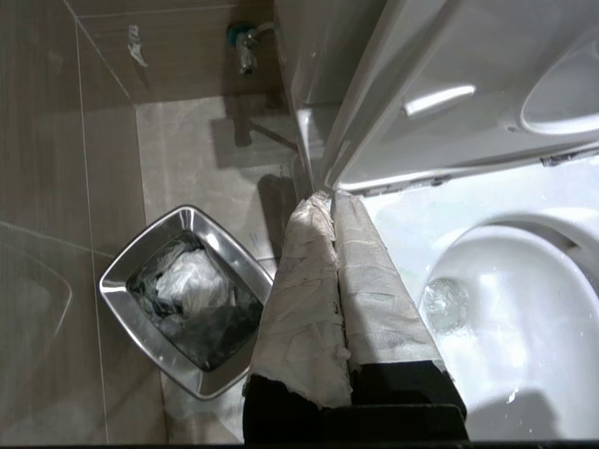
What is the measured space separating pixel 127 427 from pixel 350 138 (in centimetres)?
54.2

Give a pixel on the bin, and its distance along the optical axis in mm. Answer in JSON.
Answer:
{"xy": [183, 299], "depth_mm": 597}

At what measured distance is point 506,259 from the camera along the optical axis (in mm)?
603

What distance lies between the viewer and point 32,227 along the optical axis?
408mm

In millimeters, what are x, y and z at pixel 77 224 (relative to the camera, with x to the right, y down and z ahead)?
(-293, 0, 524)

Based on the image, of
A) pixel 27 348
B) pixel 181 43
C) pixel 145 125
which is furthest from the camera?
pixel 145 125

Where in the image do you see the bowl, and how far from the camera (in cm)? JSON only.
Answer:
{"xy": [545, 323], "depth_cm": 57.9}

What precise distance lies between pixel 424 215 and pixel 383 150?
15.3 centimetres

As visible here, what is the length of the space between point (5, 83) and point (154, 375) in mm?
561

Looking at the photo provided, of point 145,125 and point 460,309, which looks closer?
point 460,309

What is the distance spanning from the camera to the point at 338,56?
333 millimetres

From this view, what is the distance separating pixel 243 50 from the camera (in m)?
0.719

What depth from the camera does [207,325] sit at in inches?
22.38

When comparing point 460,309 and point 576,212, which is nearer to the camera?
point 576,212

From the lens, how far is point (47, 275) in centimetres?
42.8

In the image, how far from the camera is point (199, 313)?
581 mm

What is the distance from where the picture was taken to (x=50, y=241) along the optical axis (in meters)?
0.446

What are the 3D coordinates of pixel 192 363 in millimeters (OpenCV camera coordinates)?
(-140, 182, 522)

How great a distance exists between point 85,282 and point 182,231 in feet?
0.502
